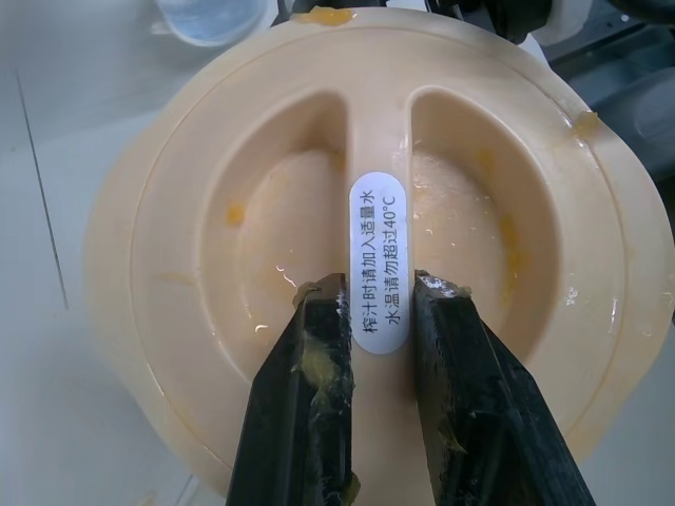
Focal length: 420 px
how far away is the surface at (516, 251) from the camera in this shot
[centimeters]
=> Somewhere near 11.4 cm.
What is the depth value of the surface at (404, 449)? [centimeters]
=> Close to 9.3 cm.
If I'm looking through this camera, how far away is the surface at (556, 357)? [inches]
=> 3.9 in from the camera.
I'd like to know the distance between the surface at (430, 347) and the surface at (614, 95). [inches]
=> My estimate is 17.4 in.
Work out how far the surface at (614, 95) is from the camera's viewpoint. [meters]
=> Estimated at 0.399 m.
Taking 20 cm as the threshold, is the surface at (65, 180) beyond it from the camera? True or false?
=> true
